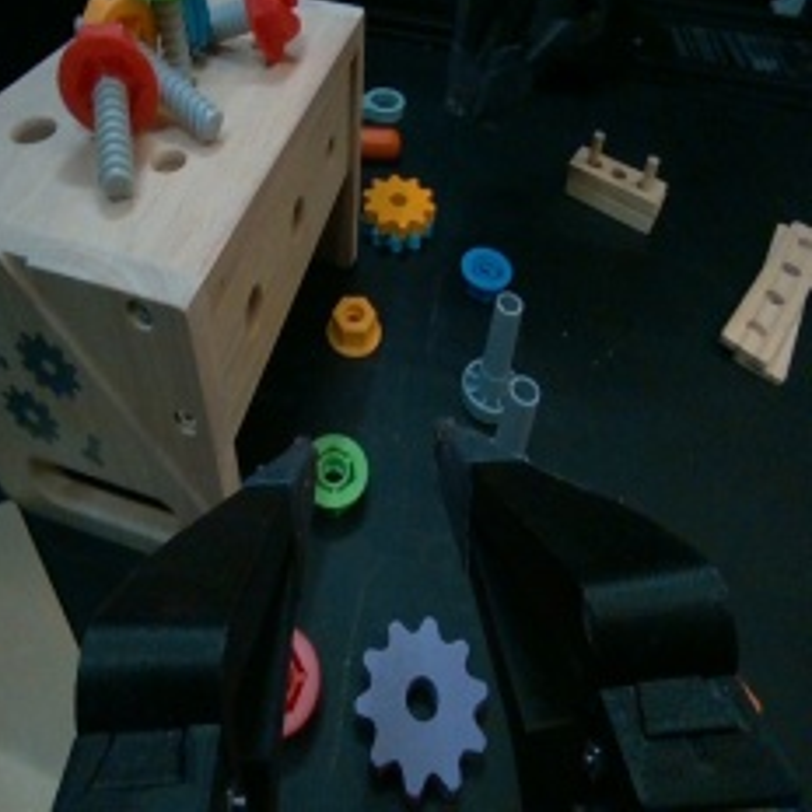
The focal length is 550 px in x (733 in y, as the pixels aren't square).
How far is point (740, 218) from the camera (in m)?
0.41
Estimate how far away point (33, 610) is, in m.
0.22
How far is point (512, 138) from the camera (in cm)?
45.8
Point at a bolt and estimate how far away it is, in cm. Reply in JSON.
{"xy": [103, 75], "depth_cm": 18.0}
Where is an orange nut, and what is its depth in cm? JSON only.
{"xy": [351, 327], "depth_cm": 30.9}
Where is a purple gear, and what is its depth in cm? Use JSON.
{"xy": [421, 743], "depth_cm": 19.7}
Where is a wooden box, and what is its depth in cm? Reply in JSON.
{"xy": [103, 358], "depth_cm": 17.1}
